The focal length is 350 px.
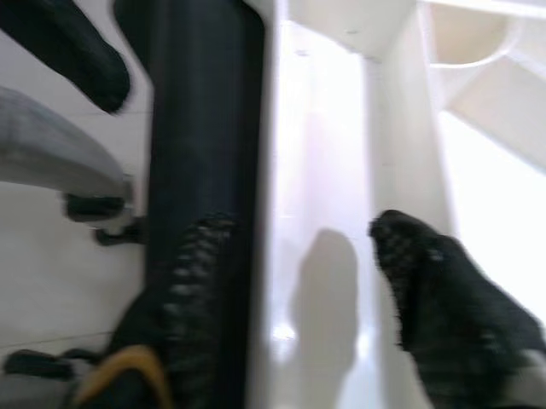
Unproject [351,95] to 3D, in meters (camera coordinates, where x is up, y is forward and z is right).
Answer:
(0.054, 0.182, 0.040)

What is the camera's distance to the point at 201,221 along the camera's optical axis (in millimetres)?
83

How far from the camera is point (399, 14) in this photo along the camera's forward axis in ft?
0.50

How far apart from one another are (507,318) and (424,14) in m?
0.14

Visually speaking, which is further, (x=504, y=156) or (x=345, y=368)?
(x=504, y=156)

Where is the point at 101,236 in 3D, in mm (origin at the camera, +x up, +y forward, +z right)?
(-84, 796, -398)

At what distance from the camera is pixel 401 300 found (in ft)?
0.28

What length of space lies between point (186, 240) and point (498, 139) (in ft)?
0.55

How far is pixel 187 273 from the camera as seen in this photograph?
0.231 ft

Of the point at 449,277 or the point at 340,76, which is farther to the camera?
the point at 340,76

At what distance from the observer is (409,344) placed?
0.261 ft

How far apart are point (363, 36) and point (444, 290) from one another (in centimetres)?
15.0

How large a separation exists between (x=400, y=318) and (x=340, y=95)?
0.13 metres

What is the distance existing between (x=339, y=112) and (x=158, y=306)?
141 mm

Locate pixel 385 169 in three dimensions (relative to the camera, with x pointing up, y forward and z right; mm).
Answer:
(14, 166, 52)

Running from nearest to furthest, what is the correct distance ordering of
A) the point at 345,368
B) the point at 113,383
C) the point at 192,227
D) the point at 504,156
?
1. the point at 113,383
2. the point at 192,227
3. the point at 345,368
4. the point at 504,156

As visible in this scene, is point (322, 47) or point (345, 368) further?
point (322, 47)

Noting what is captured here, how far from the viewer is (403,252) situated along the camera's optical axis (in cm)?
8.5

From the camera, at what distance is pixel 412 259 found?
8.2 cm

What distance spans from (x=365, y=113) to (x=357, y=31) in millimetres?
42

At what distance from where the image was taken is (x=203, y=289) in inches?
3.13

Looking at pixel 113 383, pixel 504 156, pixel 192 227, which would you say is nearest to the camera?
pixel 113 383

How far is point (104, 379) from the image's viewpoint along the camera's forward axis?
2.27 inches
